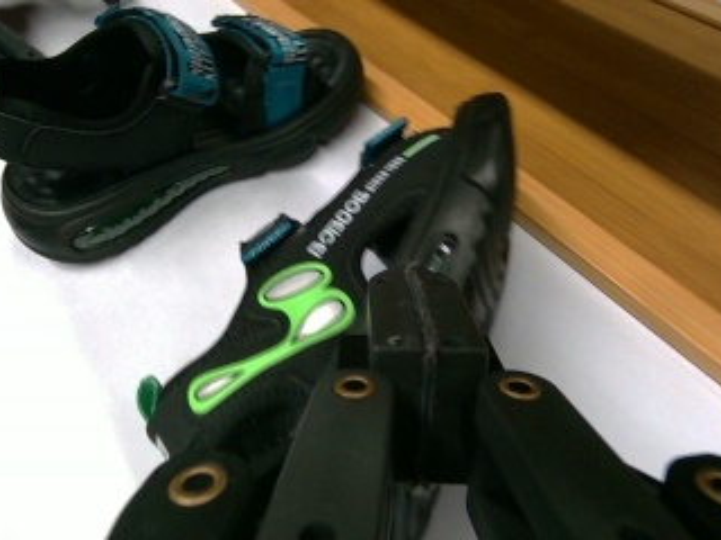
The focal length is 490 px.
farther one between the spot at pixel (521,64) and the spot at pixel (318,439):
spot at pixel (521,64)
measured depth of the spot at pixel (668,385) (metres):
0.187
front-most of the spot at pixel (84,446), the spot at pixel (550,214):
spot at pixel (84,446)
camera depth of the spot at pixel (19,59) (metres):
0.200
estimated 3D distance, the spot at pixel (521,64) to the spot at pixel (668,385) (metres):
0.202
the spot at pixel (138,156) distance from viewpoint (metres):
0.214
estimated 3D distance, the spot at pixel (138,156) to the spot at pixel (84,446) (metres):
0.122
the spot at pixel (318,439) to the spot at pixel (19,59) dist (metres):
0.224
